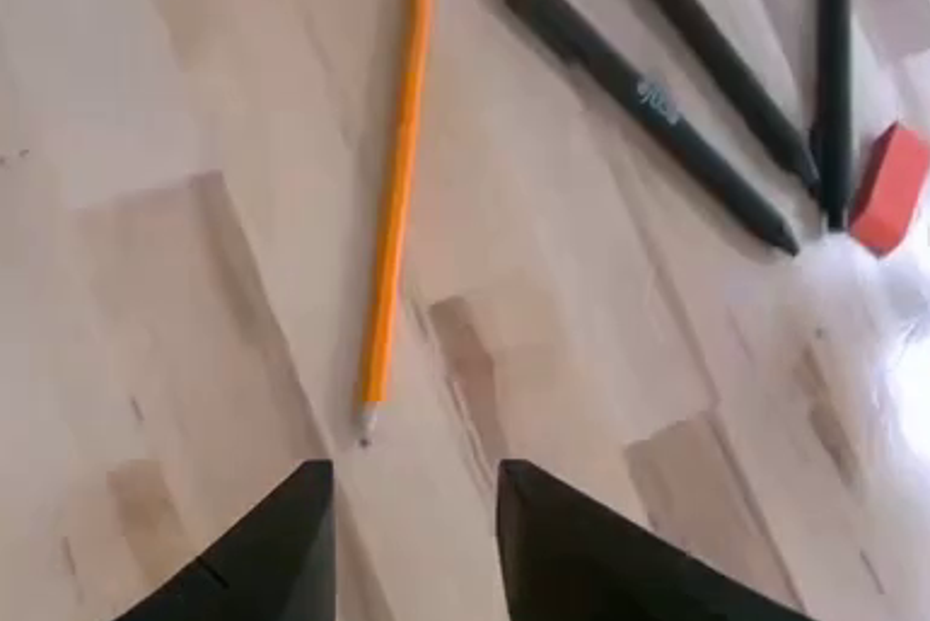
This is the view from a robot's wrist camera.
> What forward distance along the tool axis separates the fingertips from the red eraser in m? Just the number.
0.198
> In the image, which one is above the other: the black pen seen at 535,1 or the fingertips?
the black pen seen at 535,1
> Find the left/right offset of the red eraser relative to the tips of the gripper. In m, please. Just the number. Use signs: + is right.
0.191
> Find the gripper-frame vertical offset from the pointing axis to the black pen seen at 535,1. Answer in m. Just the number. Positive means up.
0.074
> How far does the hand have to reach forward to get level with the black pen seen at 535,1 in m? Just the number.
0.181
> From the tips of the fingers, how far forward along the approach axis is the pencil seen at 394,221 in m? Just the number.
0.132
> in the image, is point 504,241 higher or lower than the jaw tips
higher
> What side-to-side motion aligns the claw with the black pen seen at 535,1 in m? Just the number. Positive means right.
0.047
